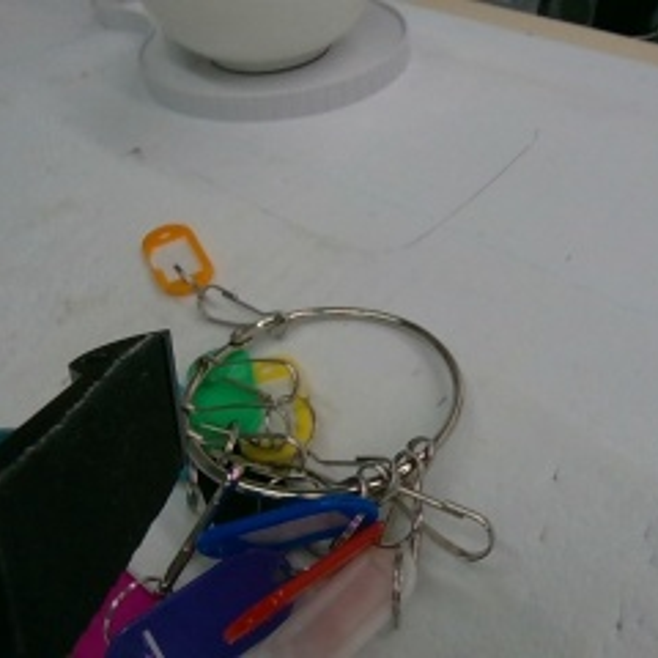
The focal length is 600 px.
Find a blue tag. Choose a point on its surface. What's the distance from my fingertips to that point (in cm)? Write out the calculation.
Where the fingertips would meet: pixel (447, 362), depth ≈ 11.2 cm
Blue tag: pixel (308, 522), depth ≈ 14.4 cm
Forward = object depth − fingertip depth = 14.4 − 11.2 = 3.2 cm
Right of the fingertips ≈ -3.1 cm
Down from the fingertips ≈ 4.1 cm
Total distance = √(forward² + right² + down²) = √(3.2² + (-3.1)² + 4.1²) = 6.1 cm
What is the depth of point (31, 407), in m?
0.20
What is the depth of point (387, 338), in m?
0.21
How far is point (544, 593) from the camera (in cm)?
15.3
